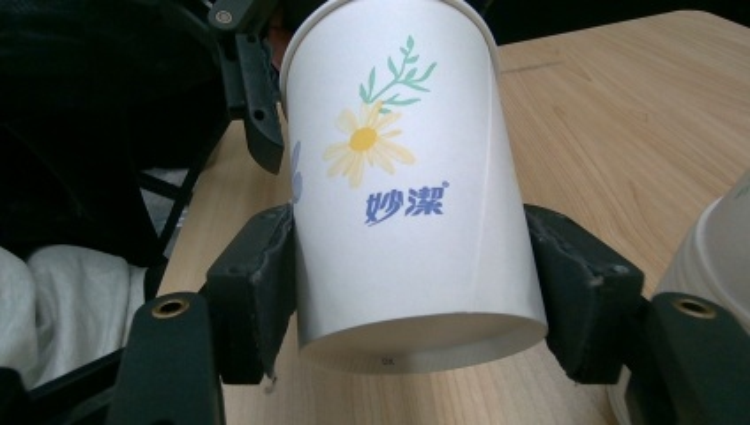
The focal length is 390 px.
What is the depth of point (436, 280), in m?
0.066
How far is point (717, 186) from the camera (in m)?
0.261
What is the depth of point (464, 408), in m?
0.186
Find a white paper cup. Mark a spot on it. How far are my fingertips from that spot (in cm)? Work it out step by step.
Where the fingertips would meet: at (404, 234), depth ≈ 11.2 cm
White paper cup: at (420, 296), depth ≈ 6.5 cm
Forward = object depth − fingertip depth = 6.5 − 11.2 = -4.7 cm
Right of the fingertips ≈ -0.1 cm
Down from the fingertips ≈ 0.8 cm
Distance = √(forward² + right² + down²) = √((-4.7)² + (-0.1)² + 0.8²) = 4.8 cm
